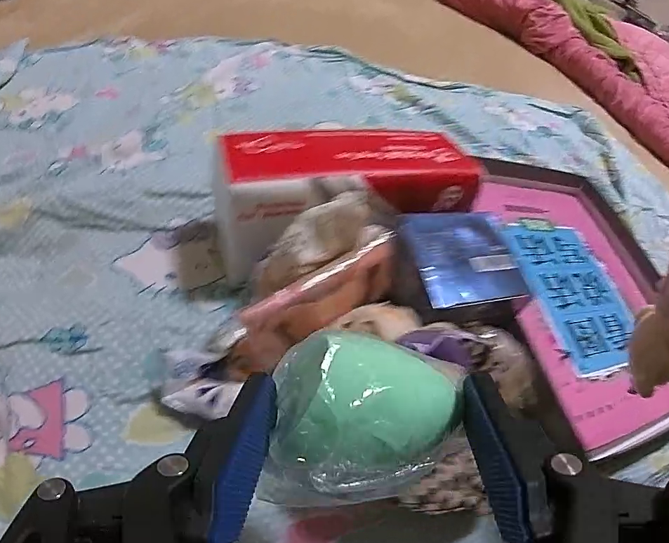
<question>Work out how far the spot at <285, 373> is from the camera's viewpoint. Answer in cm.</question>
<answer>11 centimetres or so.</answer>
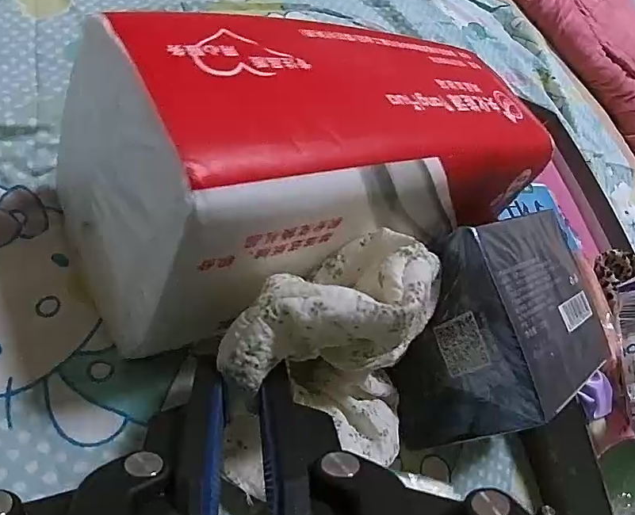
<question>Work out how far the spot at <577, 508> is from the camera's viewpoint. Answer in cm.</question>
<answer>20 centimetres or so.</answer>
